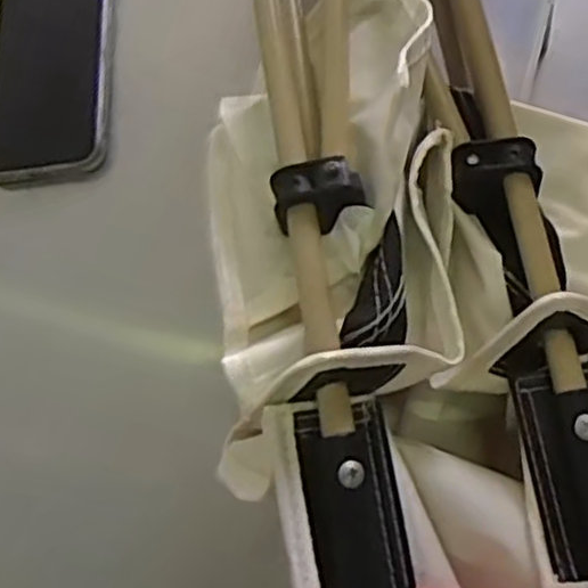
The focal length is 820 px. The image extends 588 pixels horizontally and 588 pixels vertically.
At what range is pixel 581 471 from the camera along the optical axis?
0.336 metres

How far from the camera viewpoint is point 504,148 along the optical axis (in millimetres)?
371

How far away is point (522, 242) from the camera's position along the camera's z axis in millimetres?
369

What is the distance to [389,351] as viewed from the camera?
0.337m

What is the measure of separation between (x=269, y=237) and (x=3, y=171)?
0.205 metres

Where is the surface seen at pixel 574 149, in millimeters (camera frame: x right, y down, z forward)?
(146, -75, 403)

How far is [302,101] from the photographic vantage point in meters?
0.412

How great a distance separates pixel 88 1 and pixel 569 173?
1.122ft

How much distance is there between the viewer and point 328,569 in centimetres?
33.0

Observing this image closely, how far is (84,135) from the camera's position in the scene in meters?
0.520

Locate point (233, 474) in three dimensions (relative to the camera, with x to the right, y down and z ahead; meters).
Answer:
(-0.024, 0.076, 0.374)

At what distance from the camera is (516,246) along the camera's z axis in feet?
1.209

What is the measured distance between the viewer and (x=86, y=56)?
21.29 inches

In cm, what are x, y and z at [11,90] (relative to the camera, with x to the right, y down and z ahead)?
(-17.5, -13.1, 53.7)
